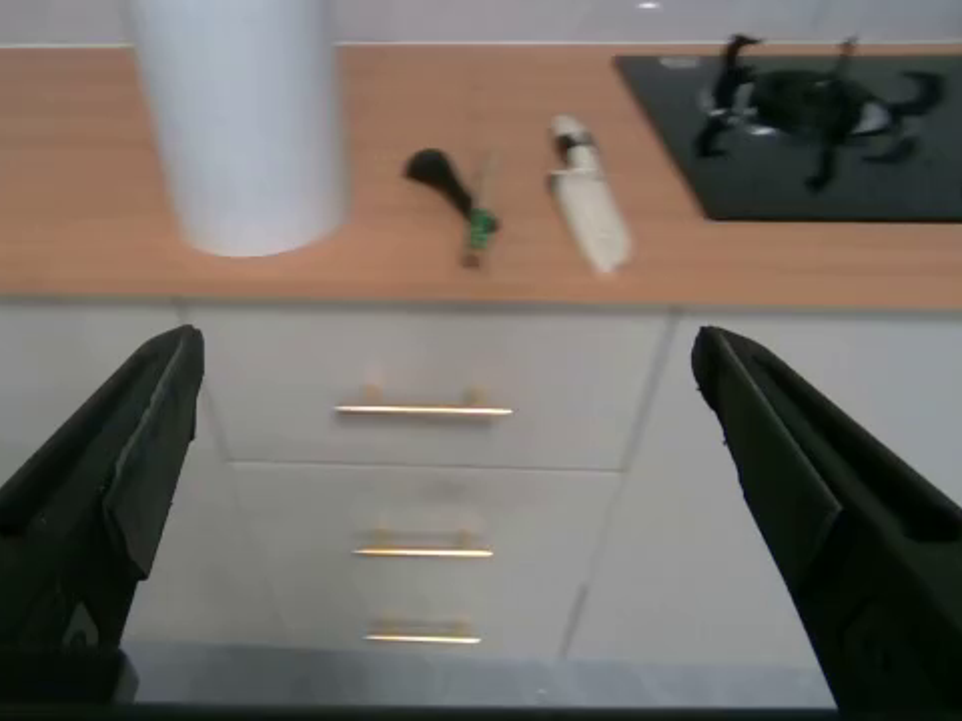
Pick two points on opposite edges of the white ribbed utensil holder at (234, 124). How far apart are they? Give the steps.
True span ≈ 12.7 cm
Edge pixels: (157, 132), (339, 115)
Span in pixels = √((339 − 157)² + (132 − 115)²) = 183 px
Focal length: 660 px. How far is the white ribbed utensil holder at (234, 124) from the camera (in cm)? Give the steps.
Depth = focal length × true span / span in pixels = 660 × 12.7 / 183 = 45.8 cm
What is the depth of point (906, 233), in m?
0.511
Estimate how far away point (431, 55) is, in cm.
84.9
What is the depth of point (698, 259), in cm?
49.2
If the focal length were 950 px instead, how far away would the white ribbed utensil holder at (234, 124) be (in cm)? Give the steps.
Depth = focal length × true span / span in pixels = 950 × 12.7 / 183 = 65.9 cm
